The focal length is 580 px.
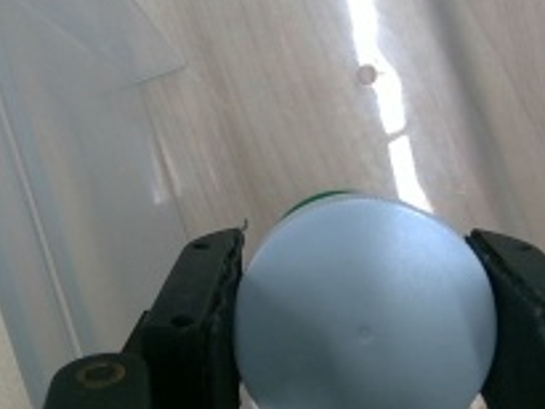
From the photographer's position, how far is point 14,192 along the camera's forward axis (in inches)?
7.32

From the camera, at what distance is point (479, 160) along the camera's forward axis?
178 millimetres

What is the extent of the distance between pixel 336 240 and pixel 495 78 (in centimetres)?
11.9

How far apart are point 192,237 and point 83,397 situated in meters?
0.118

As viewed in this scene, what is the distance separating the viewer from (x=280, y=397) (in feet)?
0.275

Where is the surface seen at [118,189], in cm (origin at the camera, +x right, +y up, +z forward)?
(-4.8, 0.4, 18.4)

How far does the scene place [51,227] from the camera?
0.185 m

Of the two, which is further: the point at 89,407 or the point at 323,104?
the point at 323,104

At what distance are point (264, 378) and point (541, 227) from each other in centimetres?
12.8

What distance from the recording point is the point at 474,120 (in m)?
0.178

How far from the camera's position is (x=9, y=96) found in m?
0.185

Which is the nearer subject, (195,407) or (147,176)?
(195,407)

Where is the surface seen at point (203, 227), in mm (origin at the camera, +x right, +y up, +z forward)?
(-21, -7, 182)

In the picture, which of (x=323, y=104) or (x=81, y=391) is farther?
(x=323, y=104)

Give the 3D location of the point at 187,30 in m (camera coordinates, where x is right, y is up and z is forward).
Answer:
(-0.026, 0.053, 0.182)

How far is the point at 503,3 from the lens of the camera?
0.177m

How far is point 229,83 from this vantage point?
18.2cm

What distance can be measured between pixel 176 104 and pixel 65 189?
0.044 m

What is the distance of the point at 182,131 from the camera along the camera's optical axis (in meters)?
0.183

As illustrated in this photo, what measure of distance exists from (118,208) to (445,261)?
12.5 cm

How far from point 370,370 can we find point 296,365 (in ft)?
0.036
